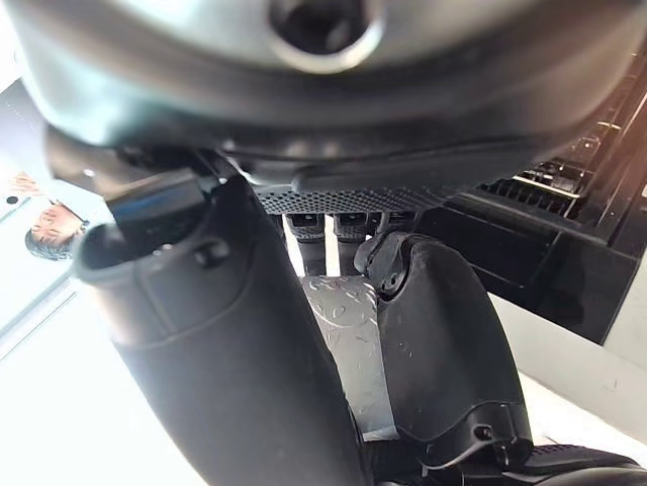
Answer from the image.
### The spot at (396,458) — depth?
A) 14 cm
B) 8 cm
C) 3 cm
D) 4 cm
B

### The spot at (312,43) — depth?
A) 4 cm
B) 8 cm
A

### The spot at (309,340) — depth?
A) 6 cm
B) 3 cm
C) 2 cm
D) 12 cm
A

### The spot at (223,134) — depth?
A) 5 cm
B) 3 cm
A

